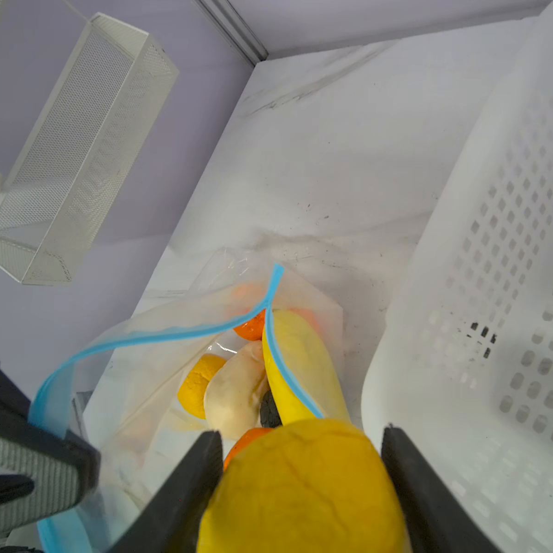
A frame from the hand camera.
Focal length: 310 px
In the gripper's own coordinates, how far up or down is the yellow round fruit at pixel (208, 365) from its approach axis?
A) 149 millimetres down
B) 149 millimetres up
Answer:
A
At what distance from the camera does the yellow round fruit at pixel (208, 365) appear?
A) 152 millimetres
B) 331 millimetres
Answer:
B
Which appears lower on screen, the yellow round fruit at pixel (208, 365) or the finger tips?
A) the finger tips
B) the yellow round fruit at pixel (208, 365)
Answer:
A
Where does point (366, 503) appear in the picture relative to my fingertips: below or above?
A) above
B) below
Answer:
B
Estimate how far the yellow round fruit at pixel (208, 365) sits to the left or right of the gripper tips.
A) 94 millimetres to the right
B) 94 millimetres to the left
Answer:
B
